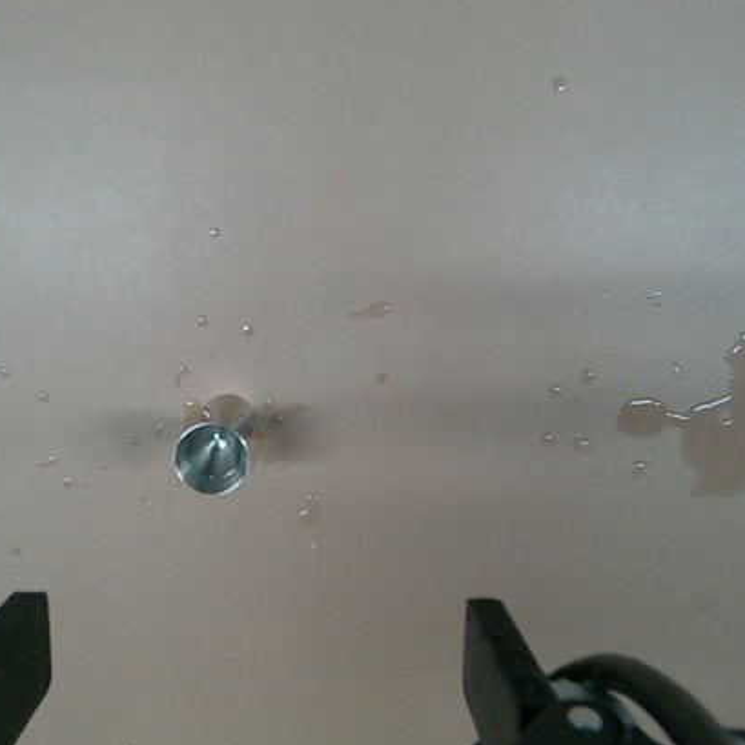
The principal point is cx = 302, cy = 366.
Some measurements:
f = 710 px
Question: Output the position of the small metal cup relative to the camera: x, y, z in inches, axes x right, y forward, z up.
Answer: (-2.3, 18.2, -2.4)

